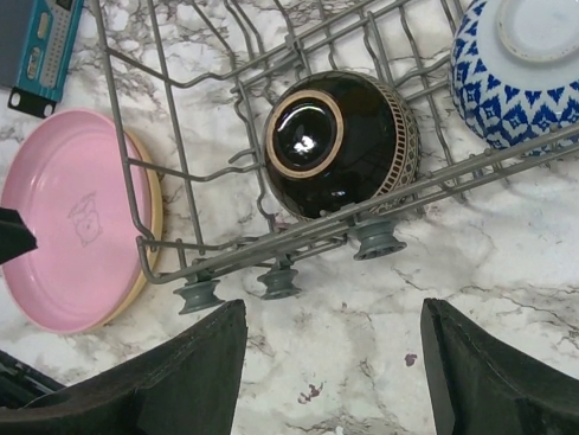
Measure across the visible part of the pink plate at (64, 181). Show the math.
Real span ~ 19.9 cm
Edges: (61, 113), (76, 333)
Span in pixels = sqrt((76 - 61)**2 + (333 - 113)**2) = 221 px
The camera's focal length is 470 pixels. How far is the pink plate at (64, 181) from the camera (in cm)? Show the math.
Depth = focal length * real span / span in pixels = 470 * 19.9 / 221 = 42.3 cm
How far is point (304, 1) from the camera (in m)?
0.36
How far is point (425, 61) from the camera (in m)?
0.33
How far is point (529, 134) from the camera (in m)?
0.26
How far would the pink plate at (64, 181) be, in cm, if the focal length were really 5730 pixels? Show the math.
Depth = focal length * real span / span in pixels = 5730 * 19.9 / 221 = 516.0 cm
